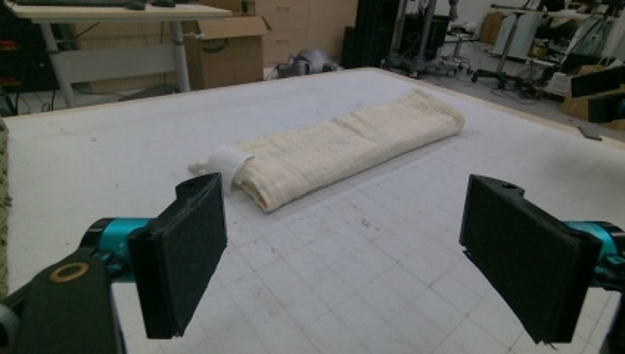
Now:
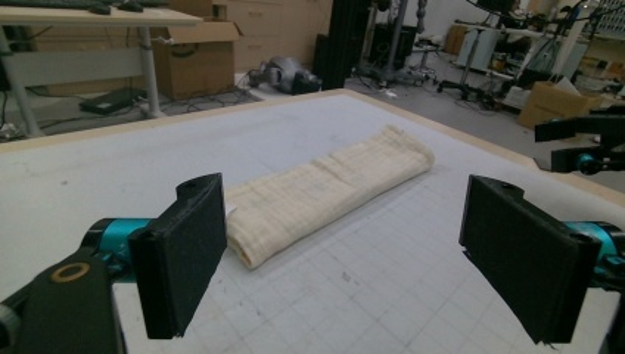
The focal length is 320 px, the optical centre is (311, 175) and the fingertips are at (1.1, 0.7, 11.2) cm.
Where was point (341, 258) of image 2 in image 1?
[361, 207]
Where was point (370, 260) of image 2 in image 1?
[392, 209]
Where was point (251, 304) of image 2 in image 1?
[266, 242]
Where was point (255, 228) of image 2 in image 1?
[272, 173]
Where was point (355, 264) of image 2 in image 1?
[376, 212]
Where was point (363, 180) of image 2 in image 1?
[386, 137]
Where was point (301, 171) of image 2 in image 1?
[322, 128]
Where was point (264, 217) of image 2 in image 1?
[282, 165]
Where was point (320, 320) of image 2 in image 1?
[337, 259]
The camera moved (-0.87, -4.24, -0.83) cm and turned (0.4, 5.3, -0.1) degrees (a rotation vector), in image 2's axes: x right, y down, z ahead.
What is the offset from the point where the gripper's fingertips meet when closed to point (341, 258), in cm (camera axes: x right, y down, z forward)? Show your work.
Match in image 1: (361, 207)
Lens distortion: small
Corrected for the turn = (361, 207) rotated by (-0.4, -5.3, 0.1) degrees = (331, 209)
Disparity in y = 209 - 258 = -49 px
Pixels from centre = 209 - 175 = 34 px
Depth = (focal length * move down - pixels from centre * move ahead) / disparity = (320 * (-4.24) - 34 * (-0.83)) / (-49) = (-1356.8 - (-28.22)) / (-49) = -1328.58 / (-49) = 27.1 cm
Right of the camera = (x - centre x) * depth / focal length = (341 - 311) * 27.1 / 320 = 2.5 cm
Down from the camera = (y - centre y) * depth / focal length = (258 - 175) * 27.1 / 320 = 7.0 cm
Offset = (right, down, depth) - fingertips = (2.5, 7.0, 27.1) - (1.1, 0.7, 11.2) = (1.4, 6.3, 15.9) cm
Is that point where the fingertips would close? no
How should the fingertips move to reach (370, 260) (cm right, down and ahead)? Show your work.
Match in image 1: (392, 209)
Lens distortion: small
Corrected for the turn = (392, 209) rotated by (-0.4, -5.3, 0.1) degrees = (361, 211)
Disparity in y = 211 - 260 = -49 px
Pixels from centre = 211 - 175 = 36 px
Depth = (focal length * move down - pixels from centre * move ahead) / disparity = (320 * (-4.24) - 36 * (-0.83)) / (-49) = (-1356.8 - (-29.88)) / (-49) = -1326.92 / (-49) = 27.1 cm
Right of the camera = (x - centre x) * depth / focal length = (370 - 311) * 27.1 / 320 = 5.0 cm
Down from the camera = (y - centre y) * depth / focal length = (260 - 175) * 27.1 / 320 = 7.2 cm
Offset = (right, down, depth) - fingertips = (5.0, 7.2, 27.1) - (1.1, 0.7, 11.2) = (3.9, 6.5, 15.9) cm
Is that point where the fingertips would close? no
